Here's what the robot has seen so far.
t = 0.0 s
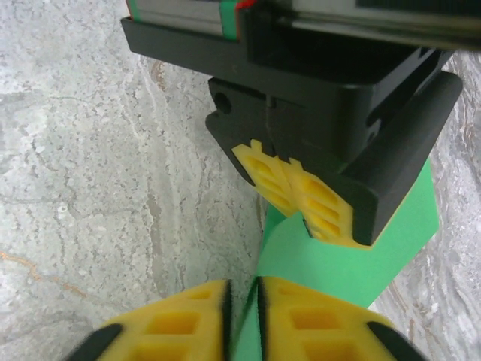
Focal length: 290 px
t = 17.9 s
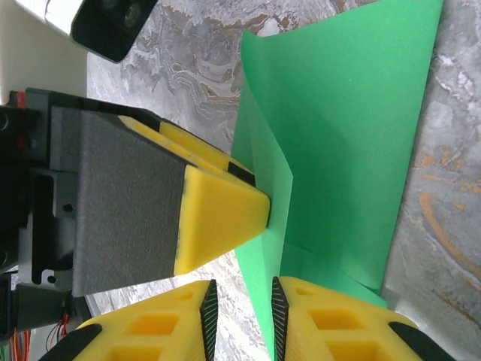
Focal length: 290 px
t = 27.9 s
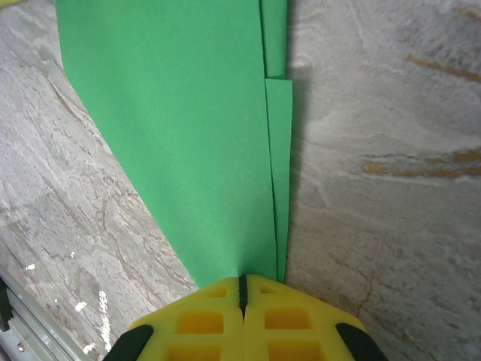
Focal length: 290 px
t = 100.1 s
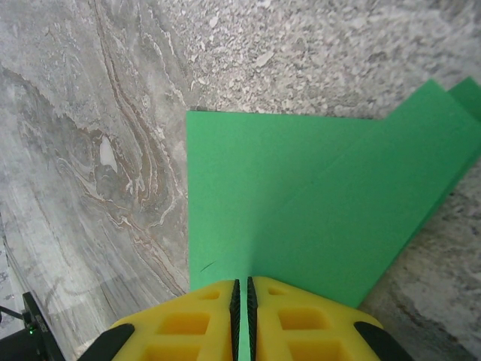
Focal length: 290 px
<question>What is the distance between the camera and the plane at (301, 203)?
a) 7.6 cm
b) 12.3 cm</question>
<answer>a)</answer>
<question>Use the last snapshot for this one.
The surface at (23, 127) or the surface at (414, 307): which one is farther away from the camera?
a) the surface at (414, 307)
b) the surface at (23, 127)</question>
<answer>b)</answer>
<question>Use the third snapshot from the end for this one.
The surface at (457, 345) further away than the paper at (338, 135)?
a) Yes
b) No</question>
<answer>b)</answer>
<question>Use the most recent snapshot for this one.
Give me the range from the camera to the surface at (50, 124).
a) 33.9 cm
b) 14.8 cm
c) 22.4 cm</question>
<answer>c)</answer>
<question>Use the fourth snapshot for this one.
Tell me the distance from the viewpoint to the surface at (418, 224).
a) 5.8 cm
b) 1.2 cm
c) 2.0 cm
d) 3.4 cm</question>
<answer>a)</answer>
